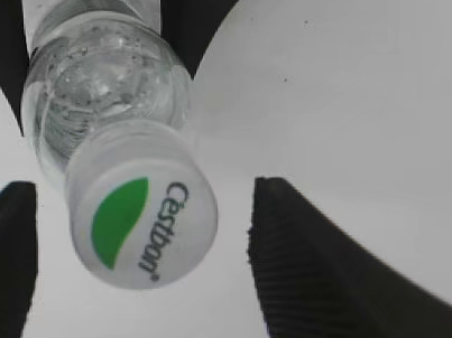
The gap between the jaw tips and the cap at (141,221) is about 0.01 meters.
